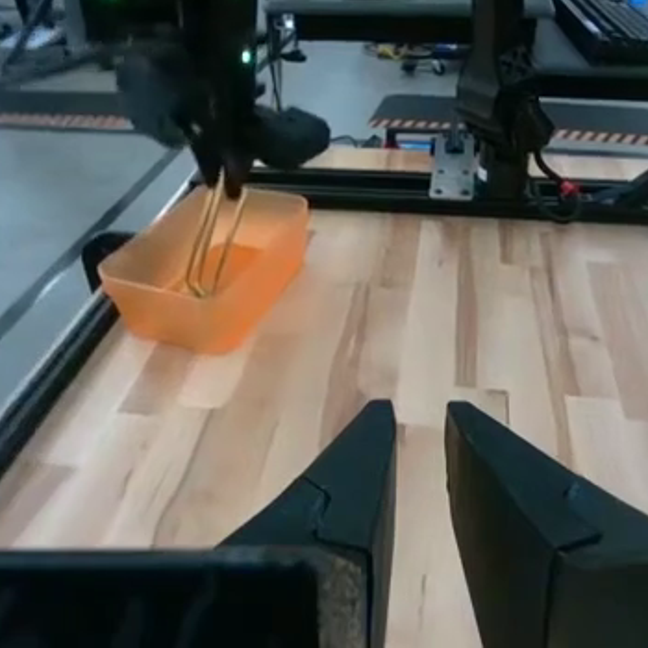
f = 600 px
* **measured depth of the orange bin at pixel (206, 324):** 501 millimeters
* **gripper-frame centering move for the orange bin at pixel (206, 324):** left: 145 millimeters and down: 119 millimeters
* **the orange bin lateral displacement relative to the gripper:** left: 145 millimeters
